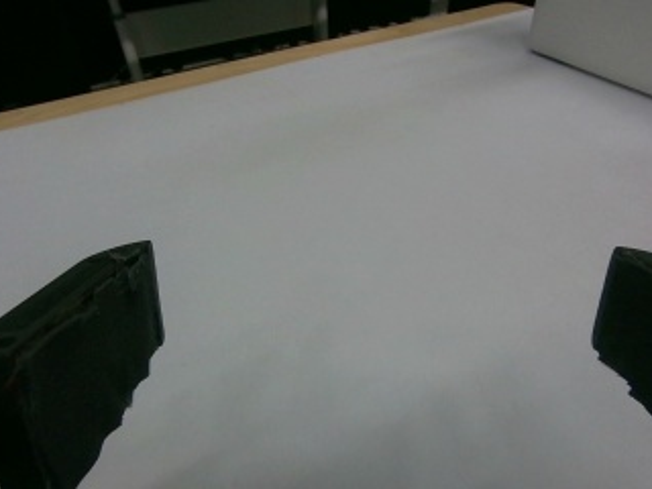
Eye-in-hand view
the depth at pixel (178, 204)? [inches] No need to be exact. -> 11 in.
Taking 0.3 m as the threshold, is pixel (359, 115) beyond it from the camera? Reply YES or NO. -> YES.
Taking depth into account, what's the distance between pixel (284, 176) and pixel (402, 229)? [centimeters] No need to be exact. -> 9 cm.
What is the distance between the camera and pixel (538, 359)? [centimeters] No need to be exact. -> 18 cm.
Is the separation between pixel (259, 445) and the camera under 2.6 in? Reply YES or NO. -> NO.
